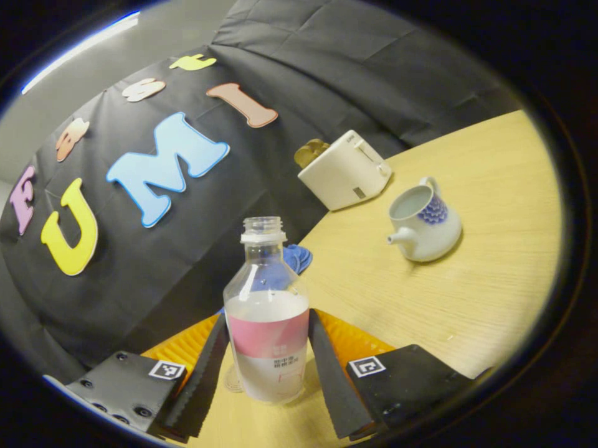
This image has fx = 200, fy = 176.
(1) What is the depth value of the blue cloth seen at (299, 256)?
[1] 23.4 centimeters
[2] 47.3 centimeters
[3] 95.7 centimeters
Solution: [2]
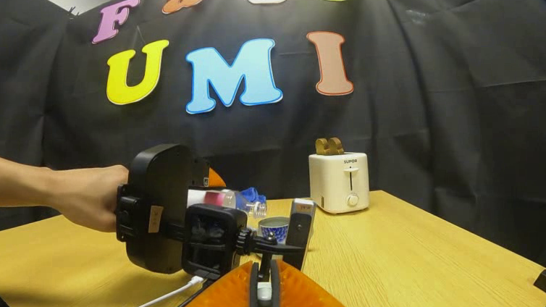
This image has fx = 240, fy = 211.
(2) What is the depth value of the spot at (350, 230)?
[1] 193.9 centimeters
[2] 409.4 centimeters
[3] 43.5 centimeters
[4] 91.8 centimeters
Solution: [3]
